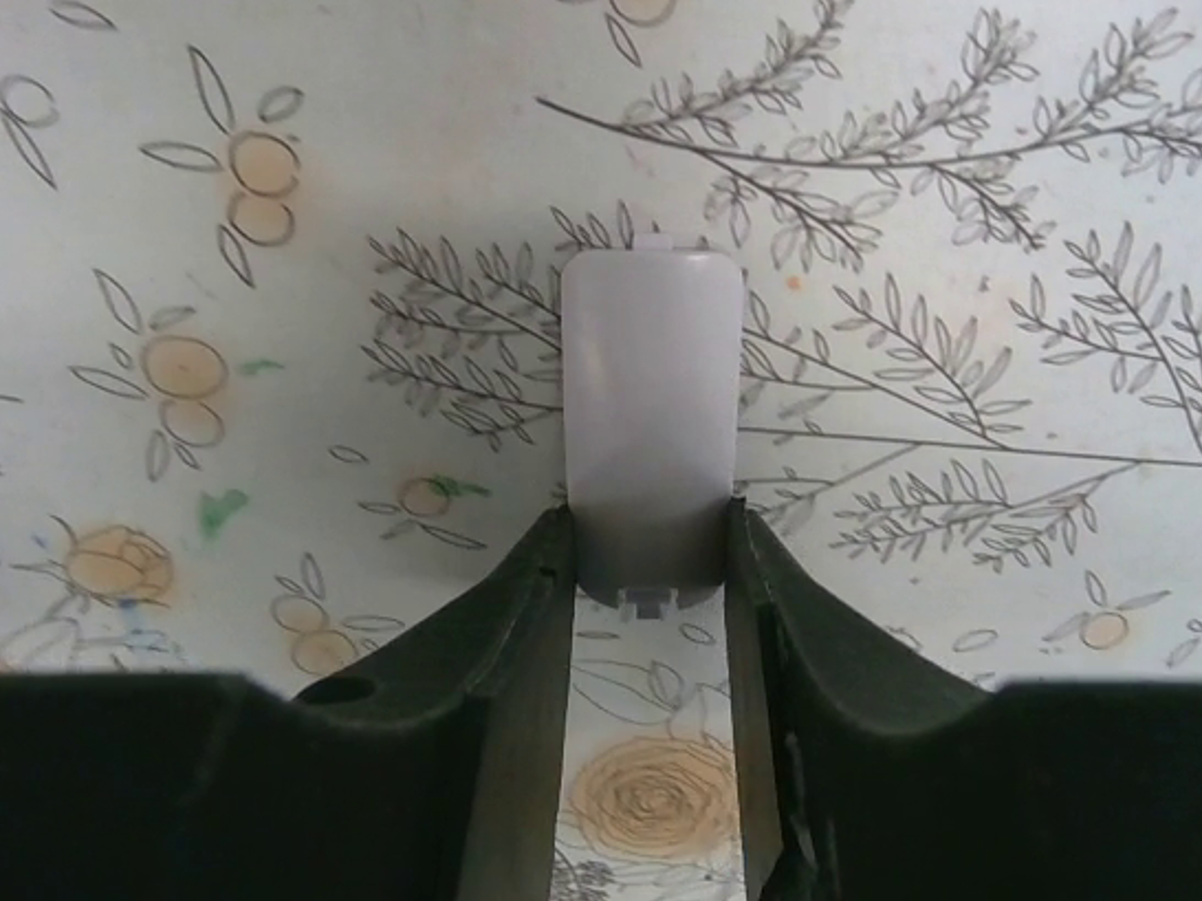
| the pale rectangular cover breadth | 2.7 centimeters |
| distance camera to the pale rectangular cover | 13.3 centimeters |
